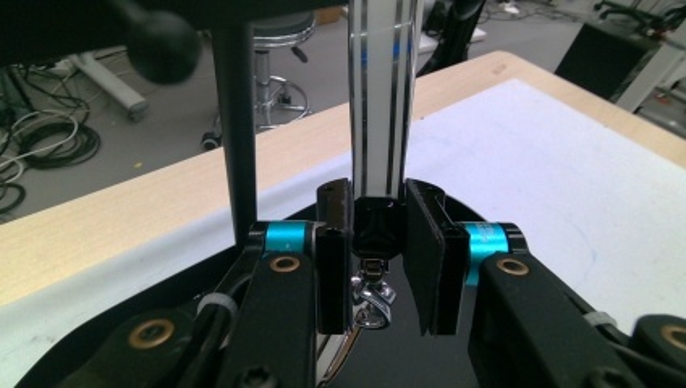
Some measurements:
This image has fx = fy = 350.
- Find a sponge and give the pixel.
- Sponge not found
